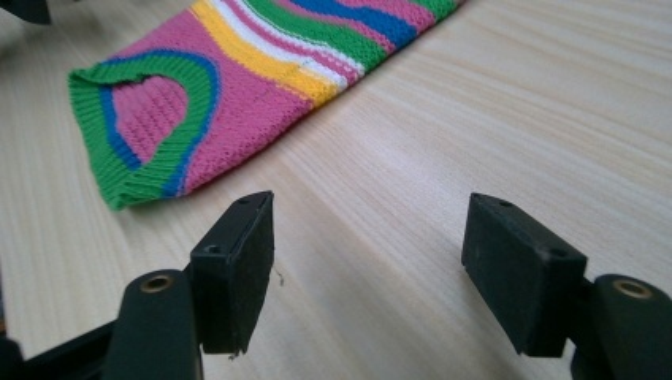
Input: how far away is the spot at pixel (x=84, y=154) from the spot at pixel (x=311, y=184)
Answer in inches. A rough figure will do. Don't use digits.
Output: Six inches.
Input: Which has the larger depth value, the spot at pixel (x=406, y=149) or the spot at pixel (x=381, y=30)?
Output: The spot at pixel (x=381, y=30).
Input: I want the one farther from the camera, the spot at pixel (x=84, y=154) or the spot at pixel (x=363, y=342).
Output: The spot at pixel (x=84, y=154).
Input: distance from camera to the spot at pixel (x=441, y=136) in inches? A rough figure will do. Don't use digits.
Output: Five inches.
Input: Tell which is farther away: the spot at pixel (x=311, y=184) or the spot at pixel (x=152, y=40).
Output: The spot at pixel (x=152, y=40).
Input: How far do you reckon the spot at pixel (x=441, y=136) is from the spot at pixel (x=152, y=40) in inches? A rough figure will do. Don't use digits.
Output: Eight inches.
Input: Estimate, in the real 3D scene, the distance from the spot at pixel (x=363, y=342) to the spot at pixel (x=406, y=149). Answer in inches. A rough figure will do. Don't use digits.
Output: Three inches.
